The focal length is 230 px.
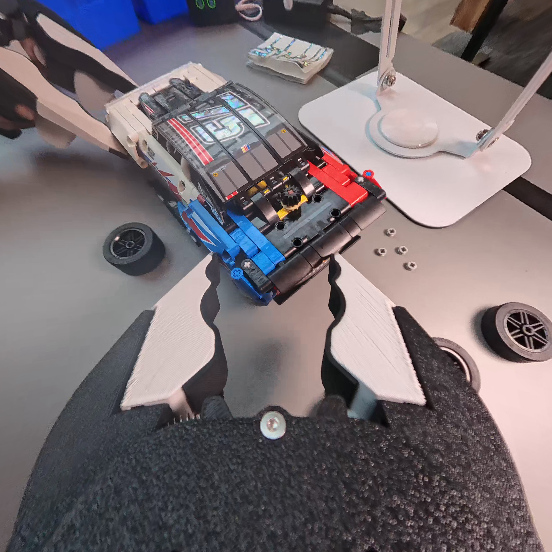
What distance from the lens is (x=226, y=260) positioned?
150 millimetres

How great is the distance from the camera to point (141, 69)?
1.129 ft

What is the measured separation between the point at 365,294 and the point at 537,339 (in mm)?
166

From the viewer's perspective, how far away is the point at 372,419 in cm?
6.5

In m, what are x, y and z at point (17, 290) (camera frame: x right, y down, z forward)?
(-0.229, 0.013, 0.205)

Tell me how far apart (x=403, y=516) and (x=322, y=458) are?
15 mm

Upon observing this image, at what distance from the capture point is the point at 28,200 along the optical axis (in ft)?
0.810

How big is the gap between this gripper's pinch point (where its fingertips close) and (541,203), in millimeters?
276

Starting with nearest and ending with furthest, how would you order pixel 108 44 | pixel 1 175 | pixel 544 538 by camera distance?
1. pixel 544 538
2. pixel 1 175
3. pixel 108 44

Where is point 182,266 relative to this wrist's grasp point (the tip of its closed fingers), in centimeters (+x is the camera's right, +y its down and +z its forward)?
(-8.5, 0.6, 5.8)

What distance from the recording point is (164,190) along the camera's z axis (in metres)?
0.226

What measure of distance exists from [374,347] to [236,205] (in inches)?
4.55

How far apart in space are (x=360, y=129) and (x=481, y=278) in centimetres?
20.5

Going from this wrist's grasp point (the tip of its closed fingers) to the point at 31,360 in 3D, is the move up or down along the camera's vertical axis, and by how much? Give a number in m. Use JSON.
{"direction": "down", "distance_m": 0.081}

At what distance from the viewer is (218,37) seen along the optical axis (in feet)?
1.232

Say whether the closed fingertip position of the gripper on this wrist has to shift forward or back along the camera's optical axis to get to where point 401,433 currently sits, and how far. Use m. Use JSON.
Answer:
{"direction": "back", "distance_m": 0.099}

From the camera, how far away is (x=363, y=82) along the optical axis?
0.308 meters

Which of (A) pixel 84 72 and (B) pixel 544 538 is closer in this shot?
(B) pixel 544 538

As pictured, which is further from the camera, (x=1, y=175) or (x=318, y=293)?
(x=1, y=175)

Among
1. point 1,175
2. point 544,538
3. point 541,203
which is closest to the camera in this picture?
point 544,538

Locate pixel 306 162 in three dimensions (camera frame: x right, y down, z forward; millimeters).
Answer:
(21, -76, 154)

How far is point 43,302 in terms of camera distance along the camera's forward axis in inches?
7.87

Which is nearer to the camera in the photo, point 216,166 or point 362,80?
point 216,166

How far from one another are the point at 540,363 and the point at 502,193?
163 millimetres

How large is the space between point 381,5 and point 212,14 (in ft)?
1.028

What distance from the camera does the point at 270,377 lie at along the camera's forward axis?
171mm

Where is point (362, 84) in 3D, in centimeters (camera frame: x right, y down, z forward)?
(11.5, -25.4, 30.7)
